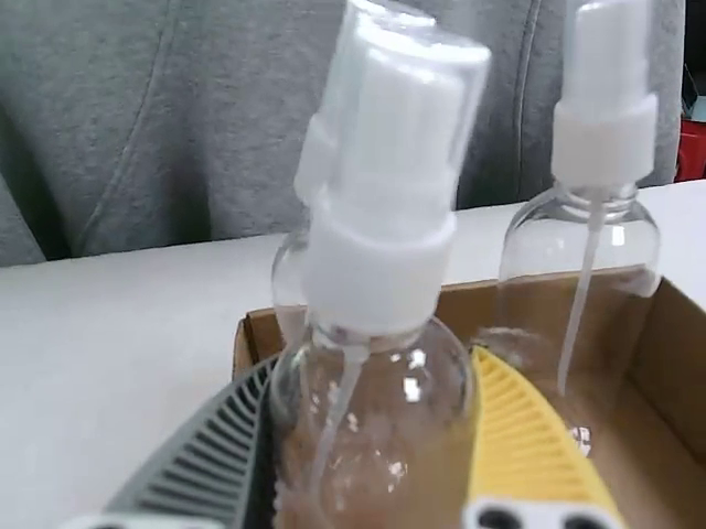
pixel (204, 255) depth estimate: 11 in
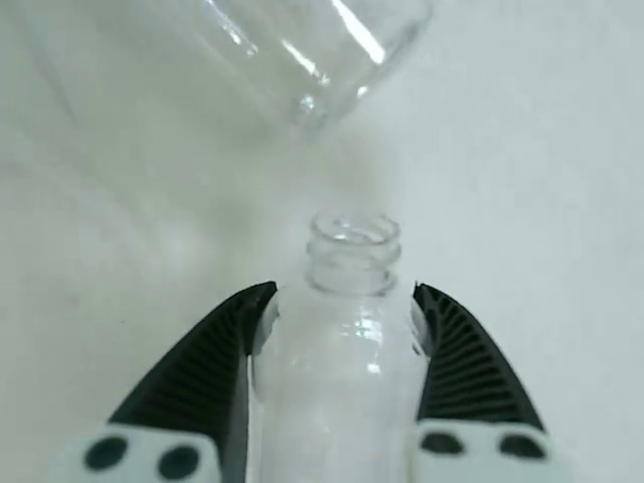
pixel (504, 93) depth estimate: 5 in
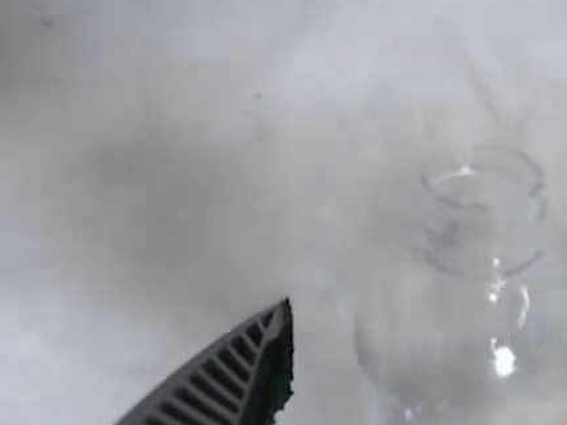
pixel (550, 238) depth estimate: 5 in
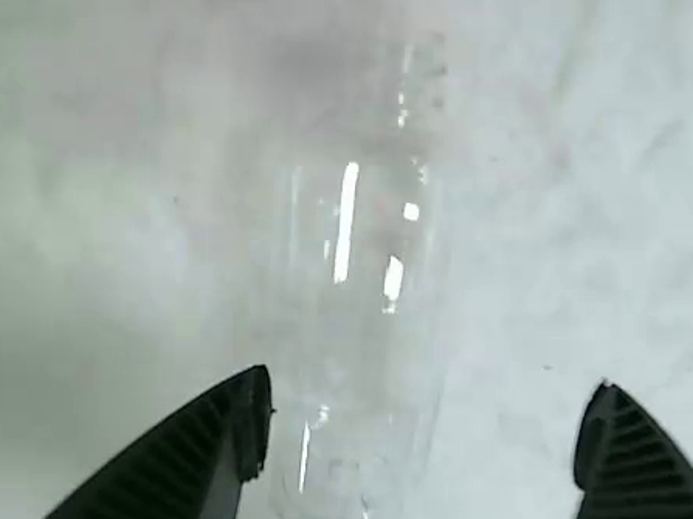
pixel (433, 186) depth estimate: 6 in
